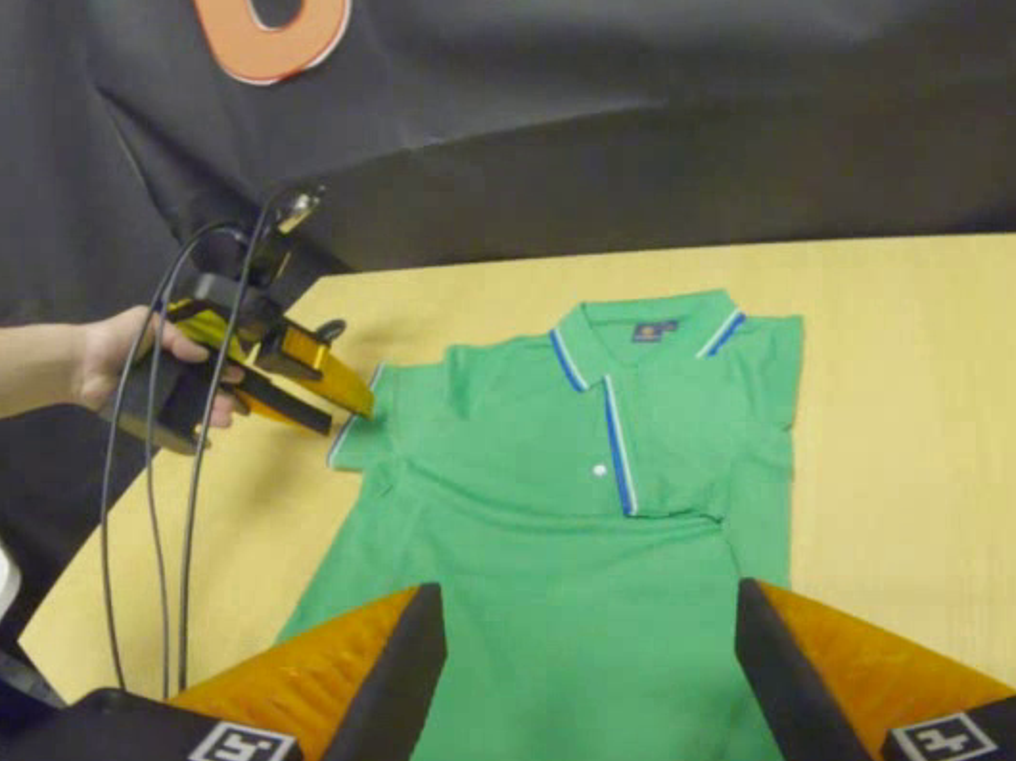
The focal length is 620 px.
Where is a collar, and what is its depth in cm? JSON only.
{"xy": [708, 317], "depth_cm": 55.0}
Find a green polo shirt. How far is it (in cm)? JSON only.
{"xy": [572, 455], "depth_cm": 44.5}
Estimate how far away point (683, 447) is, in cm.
41.8
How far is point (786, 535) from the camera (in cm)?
33.7
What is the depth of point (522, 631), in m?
0.33
